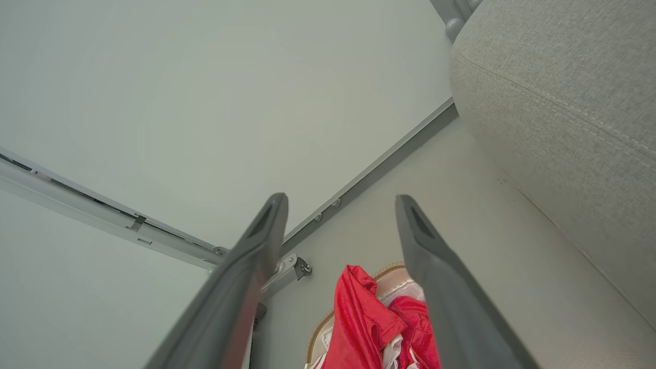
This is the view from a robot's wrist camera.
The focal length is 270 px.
Input: Give me the depth of the surface at (x=487, y=37).
Output: around 297 millimeters
Input: Depth-wise, which is further back, the surface at (x=175, y=7) or the surface at (x=27, y=182)?
Output: the surface at (x=27, y=182)
Input: camera to the surface at (x=64, y=238) longer than camera to the surface at (x=545, y=68)? Yes or no?
Output: yes
